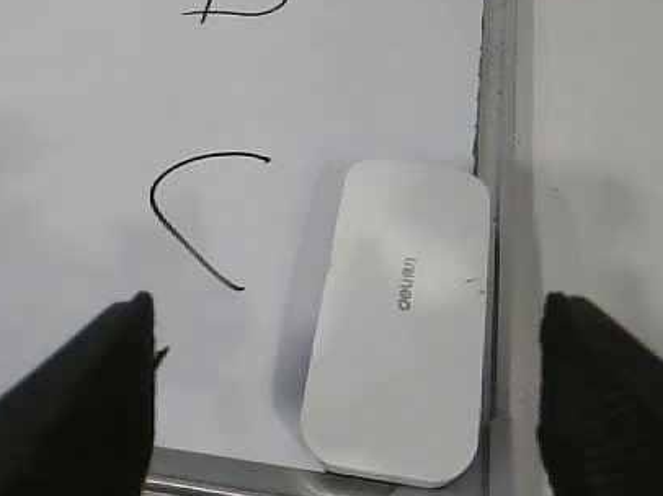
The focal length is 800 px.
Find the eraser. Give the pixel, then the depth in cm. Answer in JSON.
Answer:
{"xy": [399, 317], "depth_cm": 29.2}

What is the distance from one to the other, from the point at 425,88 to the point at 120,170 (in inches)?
6.01

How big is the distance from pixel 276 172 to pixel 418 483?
15.5cm

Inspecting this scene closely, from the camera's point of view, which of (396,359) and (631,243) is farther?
(631,243)

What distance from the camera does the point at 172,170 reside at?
0.364m

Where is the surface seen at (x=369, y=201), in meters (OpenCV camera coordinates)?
(0.015, -0.019, 0.322)

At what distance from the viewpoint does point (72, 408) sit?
0.289 feet

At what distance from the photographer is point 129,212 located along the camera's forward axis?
0.351 metres

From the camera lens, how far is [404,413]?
0.908ft

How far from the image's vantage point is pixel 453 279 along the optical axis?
0.302 meters

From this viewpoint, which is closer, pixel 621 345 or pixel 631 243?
pixel 621 345

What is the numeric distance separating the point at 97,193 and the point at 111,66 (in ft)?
0.255

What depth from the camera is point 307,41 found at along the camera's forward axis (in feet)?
1.345

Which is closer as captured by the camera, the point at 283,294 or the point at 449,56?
the point at 283,294

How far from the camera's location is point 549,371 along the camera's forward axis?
0.116 meters

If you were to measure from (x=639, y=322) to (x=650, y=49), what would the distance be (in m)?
0.166

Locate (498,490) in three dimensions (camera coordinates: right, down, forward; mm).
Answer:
(58, 84, 286)

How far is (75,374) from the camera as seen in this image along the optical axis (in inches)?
3.72
